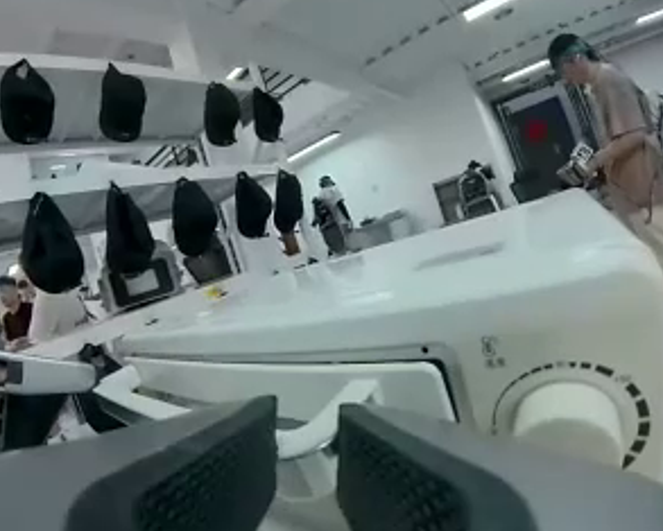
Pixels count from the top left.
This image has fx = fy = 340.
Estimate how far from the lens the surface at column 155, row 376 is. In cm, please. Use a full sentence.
Relative to the camera, the surface at column 155, row 376 sits at a depth of 28 cm.
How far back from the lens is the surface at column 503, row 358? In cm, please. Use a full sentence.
Relative to the camera, the surface at column 503, row 358 sits at a depth of 11 cm.
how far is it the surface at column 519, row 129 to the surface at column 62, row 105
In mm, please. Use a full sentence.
Between the surface at column 519, row 129 and the surface at column 62, row 105, the distance is 5575 mm.
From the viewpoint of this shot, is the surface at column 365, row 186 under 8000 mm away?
yes
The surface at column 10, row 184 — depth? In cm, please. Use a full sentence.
The camera is separated from the surface at column 10, row 184 by 66 cm.
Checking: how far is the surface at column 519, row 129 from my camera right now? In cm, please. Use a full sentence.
The depth of the surface at column 519, row 129 is 465 cm.
